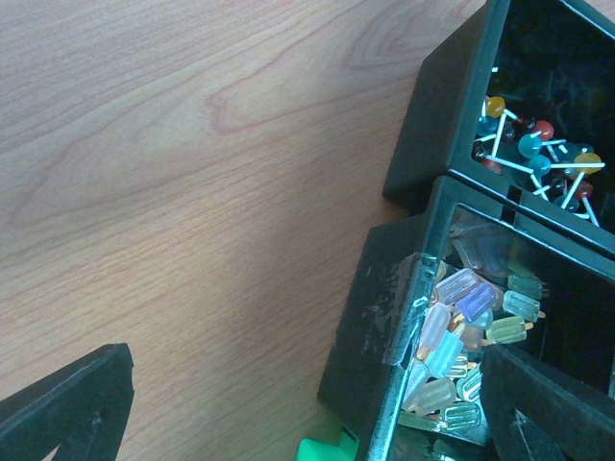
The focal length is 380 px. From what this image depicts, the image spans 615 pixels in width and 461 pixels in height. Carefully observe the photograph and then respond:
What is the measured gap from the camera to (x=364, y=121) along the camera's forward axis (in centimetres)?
23.2

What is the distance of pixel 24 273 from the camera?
170 millimetres

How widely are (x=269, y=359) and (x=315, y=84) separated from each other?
16.0 centimetres

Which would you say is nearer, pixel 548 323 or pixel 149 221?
pixel 149 221

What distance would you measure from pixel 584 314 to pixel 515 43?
0.171 metres

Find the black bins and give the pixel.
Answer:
(384, 317)

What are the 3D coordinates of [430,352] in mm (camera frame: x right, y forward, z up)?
(73, 216, -69)

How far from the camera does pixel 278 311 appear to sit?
203mm

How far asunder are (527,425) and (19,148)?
0.723ft

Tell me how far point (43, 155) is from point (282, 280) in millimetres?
132

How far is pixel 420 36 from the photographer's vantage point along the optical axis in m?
0.252

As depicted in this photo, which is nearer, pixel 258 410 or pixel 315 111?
pixel 258 410

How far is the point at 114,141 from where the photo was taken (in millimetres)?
188

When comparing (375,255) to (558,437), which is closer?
(558,437)

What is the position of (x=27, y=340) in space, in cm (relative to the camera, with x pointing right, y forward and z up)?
(-12.4, 16.7, -4.9)

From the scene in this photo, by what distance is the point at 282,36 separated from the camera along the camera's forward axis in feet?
0.727

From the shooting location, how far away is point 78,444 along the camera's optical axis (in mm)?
80

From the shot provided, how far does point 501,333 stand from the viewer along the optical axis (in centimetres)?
23.7
